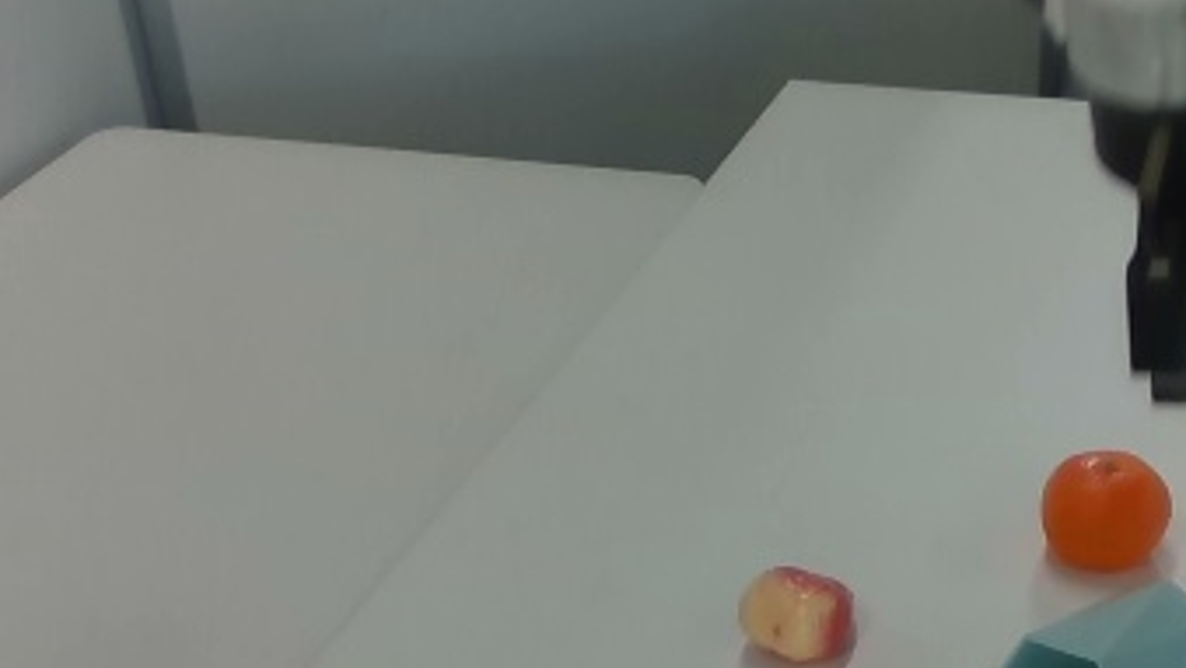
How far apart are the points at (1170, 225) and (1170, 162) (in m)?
0.034
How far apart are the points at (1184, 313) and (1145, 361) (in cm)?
3.3
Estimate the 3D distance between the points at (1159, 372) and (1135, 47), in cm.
17.1
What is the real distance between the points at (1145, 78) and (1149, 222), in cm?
8.1
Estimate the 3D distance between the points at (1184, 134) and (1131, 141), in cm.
2.3
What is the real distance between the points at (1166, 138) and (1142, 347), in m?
0.094
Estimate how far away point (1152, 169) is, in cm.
89.6
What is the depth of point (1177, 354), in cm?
93.1
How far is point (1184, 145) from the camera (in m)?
0.882
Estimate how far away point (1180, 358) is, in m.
0.929
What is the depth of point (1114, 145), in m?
0.900
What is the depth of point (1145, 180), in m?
0.903
